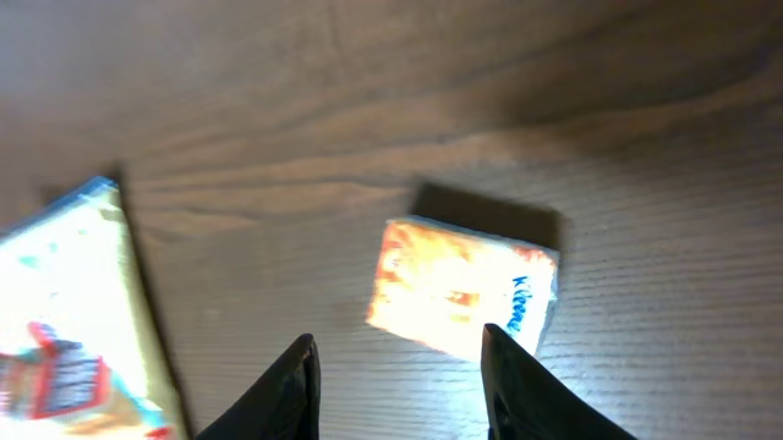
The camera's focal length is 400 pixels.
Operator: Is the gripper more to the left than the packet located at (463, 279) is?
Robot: Yes
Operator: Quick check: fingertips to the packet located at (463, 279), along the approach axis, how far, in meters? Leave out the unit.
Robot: 0.067
